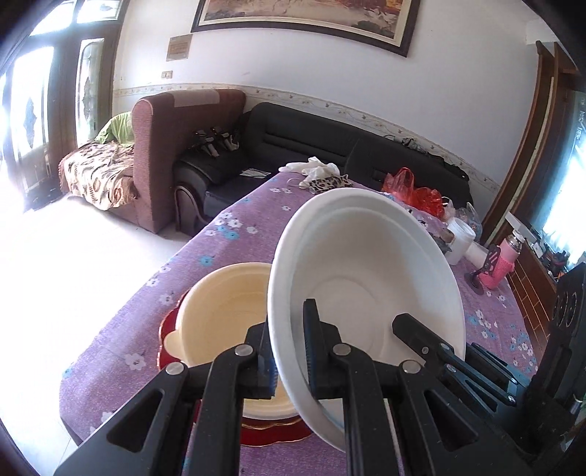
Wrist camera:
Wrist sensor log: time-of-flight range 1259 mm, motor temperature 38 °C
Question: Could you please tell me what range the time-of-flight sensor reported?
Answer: 1259 mm

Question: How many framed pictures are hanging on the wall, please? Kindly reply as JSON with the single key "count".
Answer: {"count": 1}

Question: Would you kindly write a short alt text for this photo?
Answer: Robot gripper holding a white bowl over a table

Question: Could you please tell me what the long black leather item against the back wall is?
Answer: A sofa

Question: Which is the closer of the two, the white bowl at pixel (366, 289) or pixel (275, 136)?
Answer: the white bowl at pixel (366, 289)

